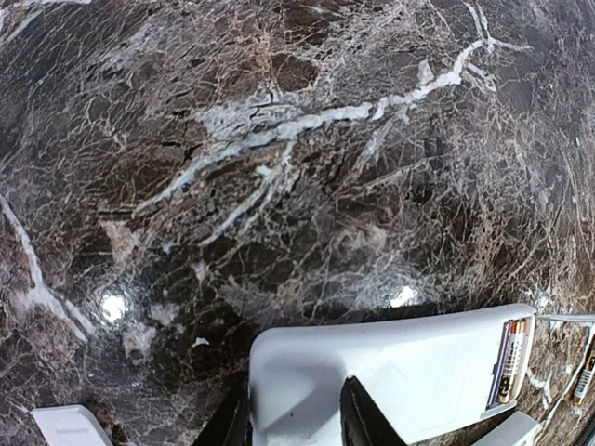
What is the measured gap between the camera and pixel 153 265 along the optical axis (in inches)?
3.94

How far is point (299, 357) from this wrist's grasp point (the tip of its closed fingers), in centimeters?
1.3

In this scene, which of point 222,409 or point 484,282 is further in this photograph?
point 484,282

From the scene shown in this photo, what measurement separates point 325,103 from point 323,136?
0.01 metres

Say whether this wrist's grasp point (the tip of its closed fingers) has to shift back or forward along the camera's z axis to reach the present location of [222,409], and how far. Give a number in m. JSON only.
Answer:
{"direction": "back", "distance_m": 0.020}

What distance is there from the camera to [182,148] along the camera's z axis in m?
0.10

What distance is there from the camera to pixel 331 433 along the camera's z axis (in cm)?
9.3

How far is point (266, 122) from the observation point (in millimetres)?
107

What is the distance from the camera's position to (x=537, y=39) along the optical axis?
0.458 ft

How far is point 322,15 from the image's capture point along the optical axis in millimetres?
111

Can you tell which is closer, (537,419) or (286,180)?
(286,180)

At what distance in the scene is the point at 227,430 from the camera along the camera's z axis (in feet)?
0.21

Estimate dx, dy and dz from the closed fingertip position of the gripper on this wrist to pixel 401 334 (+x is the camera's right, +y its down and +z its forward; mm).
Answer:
(35, -16, 7)

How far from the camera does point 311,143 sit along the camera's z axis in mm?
110

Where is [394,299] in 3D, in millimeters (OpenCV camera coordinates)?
(41, 29, 117)

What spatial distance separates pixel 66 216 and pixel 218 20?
9.1 cm

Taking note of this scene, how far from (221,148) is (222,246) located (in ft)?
0.11

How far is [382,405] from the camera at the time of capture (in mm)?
97

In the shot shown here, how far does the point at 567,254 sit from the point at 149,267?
0.723 feet

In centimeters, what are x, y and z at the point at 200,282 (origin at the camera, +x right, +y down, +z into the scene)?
(-3.0, 1.9, 10.3)

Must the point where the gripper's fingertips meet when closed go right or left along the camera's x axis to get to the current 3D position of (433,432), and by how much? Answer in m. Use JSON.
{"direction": "right", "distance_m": 0.057}

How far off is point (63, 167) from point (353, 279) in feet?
0.37

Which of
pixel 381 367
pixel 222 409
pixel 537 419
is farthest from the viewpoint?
pixel 537 419

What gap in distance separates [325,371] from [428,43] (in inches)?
5.59

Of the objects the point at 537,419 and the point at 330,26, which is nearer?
the point at 330,26

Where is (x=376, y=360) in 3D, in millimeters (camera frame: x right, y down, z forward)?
(29, 45, 97)

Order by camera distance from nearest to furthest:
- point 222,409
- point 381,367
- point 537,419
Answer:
1. point 222,409
2. point 381,367
3. point 537,419
